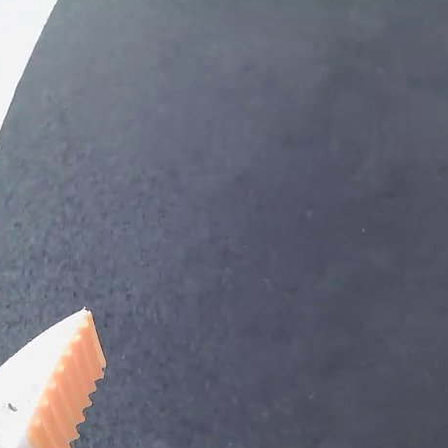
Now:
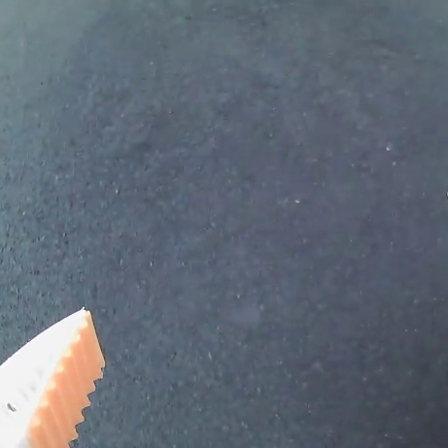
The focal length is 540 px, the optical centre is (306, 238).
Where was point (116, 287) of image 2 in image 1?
[364, 307]
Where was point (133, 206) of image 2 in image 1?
[379, 243]
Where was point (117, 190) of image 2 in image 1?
[363, 229]
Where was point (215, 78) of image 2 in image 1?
[438, 141]
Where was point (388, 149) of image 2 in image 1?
out of view
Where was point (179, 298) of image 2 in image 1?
[417, 319]
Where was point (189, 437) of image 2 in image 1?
[417, 430]
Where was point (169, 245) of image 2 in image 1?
[409, 276]
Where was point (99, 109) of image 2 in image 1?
[341, 158]
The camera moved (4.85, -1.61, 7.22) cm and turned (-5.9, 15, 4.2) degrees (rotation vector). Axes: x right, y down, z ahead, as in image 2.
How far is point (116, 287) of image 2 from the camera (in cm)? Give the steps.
Match in image 1: (364, 307)
Lens distortion: too large to triangulate
Estimated depth ~ 26.0 cm
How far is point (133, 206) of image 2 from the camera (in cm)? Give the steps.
Match in image 1: (379, 243)
Lens distortion: too large to triangulate
Estimated depth ~ 28.2 cm
